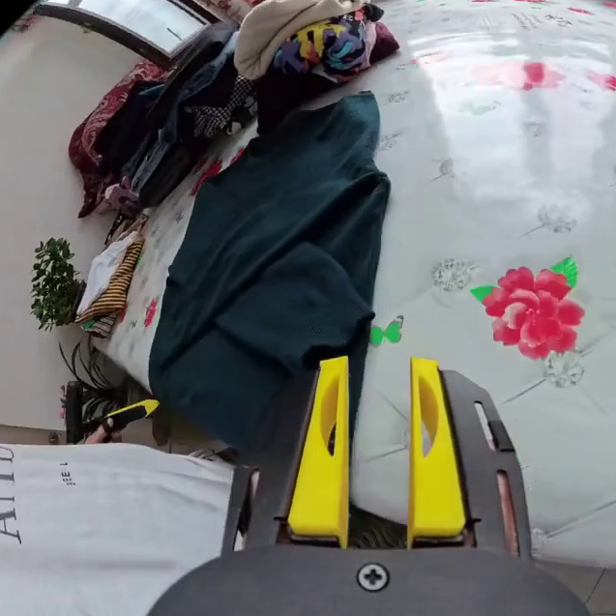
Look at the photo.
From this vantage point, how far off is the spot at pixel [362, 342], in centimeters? About 24.6 centimeters
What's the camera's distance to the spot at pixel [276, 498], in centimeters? About 6.0 centimeters
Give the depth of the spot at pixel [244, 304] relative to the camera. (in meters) About 0.378 meters
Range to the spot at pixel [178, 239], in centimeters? About 72.6 centimeters
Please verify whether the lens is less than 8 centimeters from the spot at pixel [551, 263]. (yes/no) No
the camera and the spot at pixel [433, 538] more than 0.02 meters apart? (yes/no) Yes
